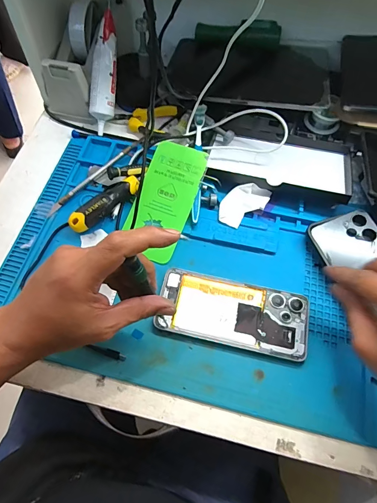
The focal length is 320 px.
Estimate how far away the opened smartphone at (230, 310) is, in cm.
36.7
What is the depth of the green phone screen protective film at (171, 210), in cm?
41.8
